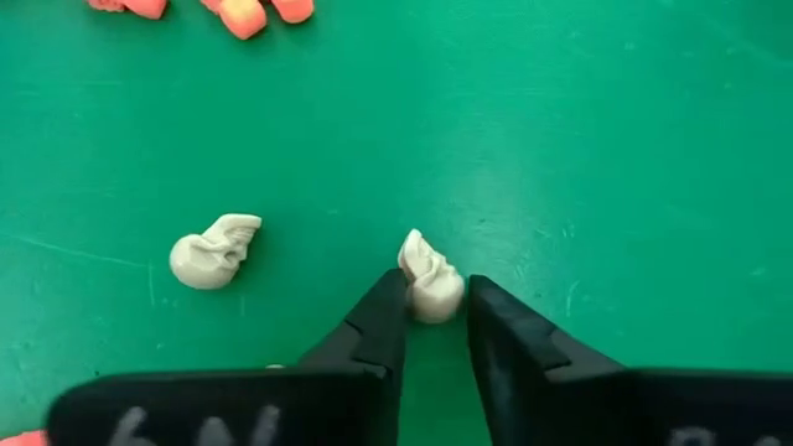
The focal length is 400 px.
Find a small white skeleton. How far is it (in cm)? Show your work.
Position in the image: (207, 254)
Endpoints: (208, 229), (233, 276)
Size in pixels = sqrt((233 - 208)^2 + (276 - 229)^2) = 53 px
Physical size: about 1.5 cm
Depth = focal length * physical size / size in pixels = 400 * 1.5 / 53 = 11.3 cm
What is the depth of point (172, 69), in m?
0.129
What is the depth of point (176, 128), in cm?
12.5
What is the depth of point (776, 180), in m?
0.120
